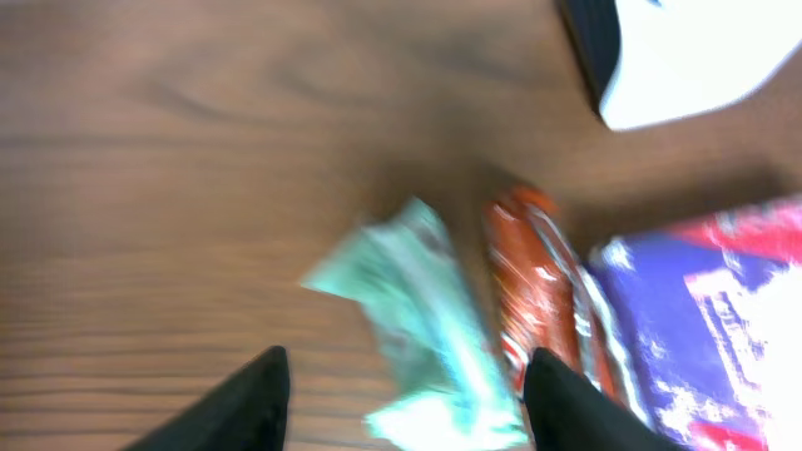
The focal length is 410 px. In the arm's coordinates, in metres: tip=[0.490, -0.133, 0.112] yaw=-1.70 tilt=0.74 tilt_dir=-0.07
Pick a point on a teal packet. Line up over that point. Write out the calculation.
Teal packet: at (391, 269)
Spot straight below the gripper: (410, 358)
Offset right in the image ≈ -0.009 m
Offset up in the image ≈ 0.036 m
Image right, in the arm's axes = (cos(yaw), sin(yaw)) = (cos(-1.70), sin(-1.70)) = (-0.129, -0.992)
Image up, in the arm's axes = (-sin(yaw), cos(yaw)) = (0.992, -0.129)
Move = offset right × image right + offset up × image up = -0.009 × (-0.129, -0.992) + 0.036 × (0.992, -0.129) = (0.037, 0.004) m
New position = tip + move = (0.490, -0.133) + (0.037, 0.004) = (0.527, -0.129) m
Distance to move = √(0.037² + 0.004²) = 0.037 m
Lined up already (within 0.02 m)? 0.037 ≥ 0.02, so no
